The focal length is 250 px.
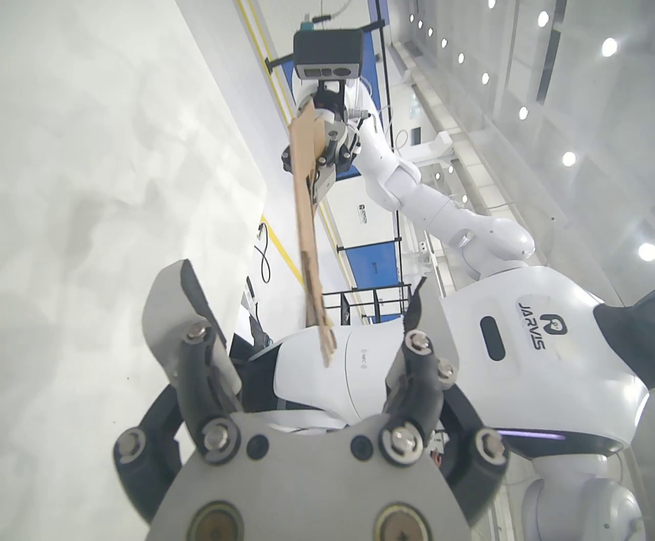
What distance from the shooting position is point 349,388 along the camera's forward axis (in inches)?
18.93

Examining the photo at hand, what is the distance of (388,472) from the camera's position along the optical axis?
52 mm

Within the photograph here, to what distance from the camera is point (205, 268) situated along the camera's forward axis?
424 mm

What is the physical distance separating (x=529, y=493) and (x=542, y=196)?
17.000 feet

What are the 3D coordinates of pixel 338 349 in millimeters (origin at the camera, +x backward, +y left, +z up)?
(-528, -55, -160)

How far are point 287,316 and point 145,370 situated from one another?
1.916 meters

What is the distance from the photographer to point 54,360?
202 mm

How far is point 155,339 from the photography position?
0.272 ft

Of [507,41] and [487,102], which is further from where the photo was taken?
[487,102]

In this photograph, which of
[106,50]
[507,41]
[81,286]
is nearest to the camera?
[81,286]

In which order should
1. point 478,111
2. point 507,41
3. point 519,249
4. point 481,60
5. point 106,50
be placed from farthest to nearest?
1. point 478,111
2. point 481,60
3. point 507,41
4. point 519,249
5. point 106,50

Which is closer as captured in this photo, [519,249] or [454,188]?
[519,249]

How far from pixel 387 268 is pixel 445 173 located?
9.287 feet

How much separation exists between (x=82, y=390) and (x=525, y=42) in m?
5.947

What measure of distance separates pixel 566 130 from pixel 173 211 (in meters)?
5.151

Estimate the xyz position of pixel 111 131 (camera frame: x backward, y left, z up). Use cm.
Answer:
(-28.2, 24.6, 17.5)

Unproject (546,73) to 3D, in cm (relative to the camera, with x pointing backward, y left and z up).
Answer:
(-318.7, -342.8, 296.2)

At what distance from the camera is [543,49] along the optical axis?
309.1 cm

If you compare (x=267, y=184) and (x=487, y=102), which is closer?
(x=267, y=184)

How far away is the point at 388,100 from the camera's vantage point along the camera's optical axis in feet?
8.408

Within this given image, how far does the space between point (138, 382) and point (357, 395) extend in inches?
14.42

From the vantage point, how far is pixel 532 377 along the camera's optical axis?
0.307 meters

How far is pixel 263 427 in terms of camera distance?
0.060m
